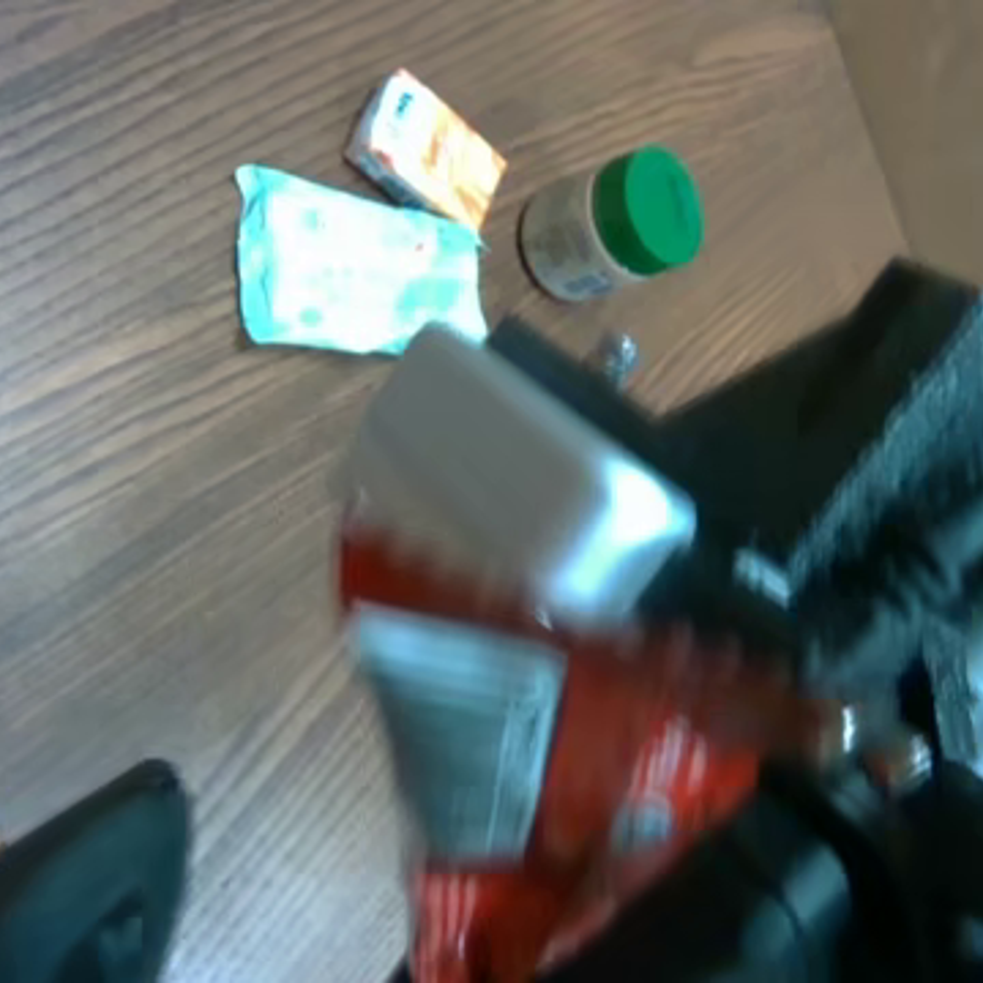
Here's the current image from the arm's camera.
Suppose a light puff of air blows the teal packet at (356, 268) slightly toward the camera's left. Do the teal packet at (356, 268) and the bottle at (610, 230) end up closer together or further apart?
further apart
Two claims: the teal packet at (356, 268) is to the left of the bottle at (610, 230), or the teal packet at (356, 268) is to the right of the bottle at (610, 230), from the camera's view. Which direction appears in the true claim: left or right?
left
